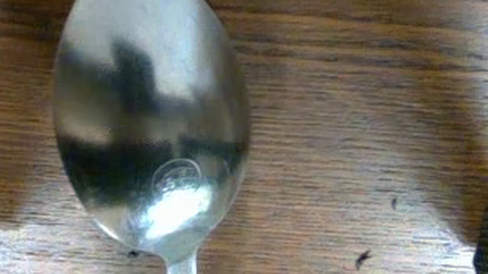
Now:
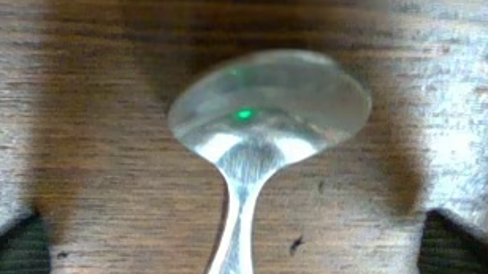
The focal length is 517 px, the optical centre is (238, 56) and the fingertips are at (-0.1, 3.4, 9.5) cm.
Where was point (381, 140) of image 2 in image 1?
[460, 159]
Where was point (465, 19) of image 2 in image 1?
out of view
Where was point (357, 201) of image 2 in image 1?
[428, 219]
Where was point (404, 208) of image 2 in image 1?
[476, 228]
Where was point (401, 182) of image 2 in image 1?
[475, 203]
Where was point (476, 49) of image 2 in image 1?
out of view
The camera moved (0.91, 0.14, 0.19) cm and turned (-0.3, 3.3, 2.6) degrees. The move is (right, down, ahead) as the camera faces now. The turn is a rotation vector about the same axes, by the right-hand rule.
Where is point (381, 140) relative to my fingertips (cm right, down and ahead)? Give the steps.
In image 1: (460, 159)
Lens distortion: small
Without the rotation = (460, 159) rotated by (0.3, -3.3, -2.6) degrees = (430, 145)
Parallax in x = 430 - 381 = 49 px
Pixels from centre = 430 - 238 = 192 px
Depth = (focal length · move right - pixels from centre · move ahead) / parallax = (517 · 0.91 - 192 · 0.19) / 49 = (470.47 - 36.48) / 49 = 433.99 / 49 = 8.9 cm
Right of the camera = (x - centre x) · depth / focal length = (381 - 238) · 8.9 / 517 = 2.5 cm
Down from the camera = (y - centre y) · depth / focal length = (140 - 56) · 8.9 / 517 = 1.4 cm
Offset = (right, down, depth) - fingertips = (2.5, 1.4, 8.9) - (-0.1, 3.4, 9.5) = (2.6, -2.0, -0.6) cm
If I closed now, would that point be between the fingertips? no
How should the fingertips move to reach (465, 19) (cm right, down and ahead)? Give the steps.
In image 1: out of view, so can't triangulate
Estimated depth ≈ 7.6 cm
Right of the camera = (x - centre x) · depth / focal length = (465 - 238) · 7.6 / 517 = 3.3 cm
Down from the camera = (y - centre y) · depth / focal length = (19 - 56) · 7.6 / 517 = -0.5 cm
Offset = (right, down, depth) - fingertips = (3.3, -0.5, 7.6) - (-0.1, 3.4, 9.5) = (3.4, -3.9, -1.9) cm
If I closed now, would that point be between the fingertips? no
